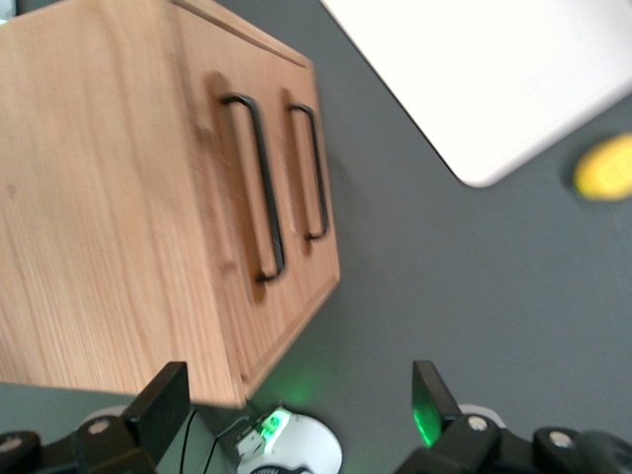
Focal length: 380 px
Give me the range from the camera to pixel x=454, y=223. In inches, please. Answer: 21.8 in
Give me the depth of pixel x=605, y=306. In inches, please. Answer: 20.3 in
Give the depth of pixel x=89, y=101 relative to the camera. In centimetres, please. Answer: 29.4 cm
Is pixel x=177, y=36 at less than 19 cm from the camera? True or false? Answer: false
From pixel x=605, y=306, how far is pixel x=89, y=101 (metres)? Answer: 0.646 m
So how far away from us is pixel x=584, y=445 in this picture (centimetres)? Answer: 8.5 cm
